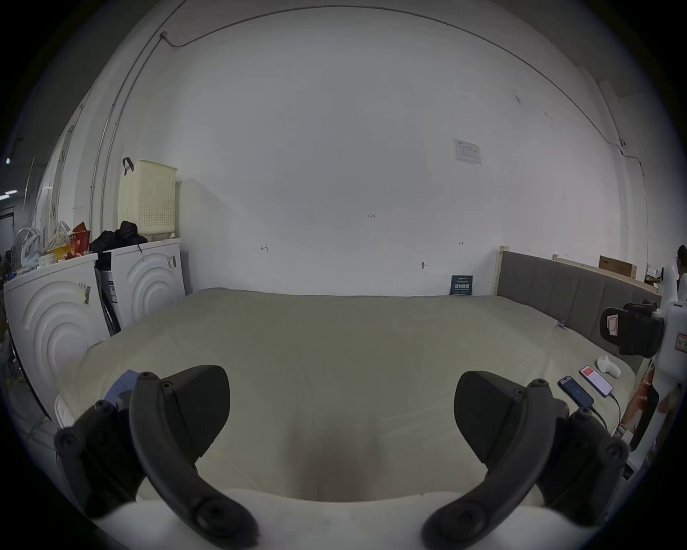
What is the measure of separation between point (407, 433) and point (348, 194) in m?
1.116

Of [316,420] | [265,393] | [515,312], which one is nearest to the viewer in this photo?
[316,420]

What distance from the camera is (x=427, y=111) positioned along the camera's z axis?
975 mm

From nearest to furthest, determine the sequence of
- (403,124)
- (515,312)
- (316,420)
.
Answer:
(316,420), (515,312), (403,124)

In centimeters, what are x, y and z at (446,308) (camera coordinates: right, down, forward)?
(53.0, 16.7, 96.3)

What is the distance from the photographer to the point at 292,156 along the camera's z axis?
3.426ft

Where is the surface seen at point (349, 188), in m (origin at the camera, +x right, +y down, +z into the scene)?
(0.029, -0.503, 1.096)

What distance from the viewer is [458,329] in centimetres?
71.7

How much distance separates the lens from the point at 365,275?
120.2cm

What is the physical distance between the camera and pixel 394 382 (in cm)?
45.2

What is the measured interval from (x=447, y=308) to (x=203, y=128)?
1.964m

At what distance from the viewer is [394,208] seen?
1125mm

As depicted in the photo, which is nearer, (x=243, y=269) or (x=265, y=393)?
(x=265, y=393)

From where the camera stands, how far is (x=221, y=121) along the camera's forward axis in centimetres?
95.3

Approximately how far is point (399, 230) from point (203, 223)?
1270 mm

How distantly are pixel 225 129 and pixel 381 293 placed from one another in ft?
4.975

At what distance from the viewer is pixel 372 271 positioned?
3.935 feet

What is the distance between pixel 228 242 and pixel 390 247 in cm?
101.1

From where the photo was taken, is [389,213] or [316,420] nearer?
[316,420]

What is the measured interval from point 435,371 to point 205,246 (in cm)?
142.8

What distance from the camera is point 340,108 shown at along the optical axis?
38.37 inches

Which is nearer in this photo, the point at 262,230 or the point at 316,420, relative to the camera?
the point at 316,420

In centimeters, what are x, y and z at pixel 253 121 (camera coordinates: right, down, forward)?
(-57.9, -99.3, 97.3)
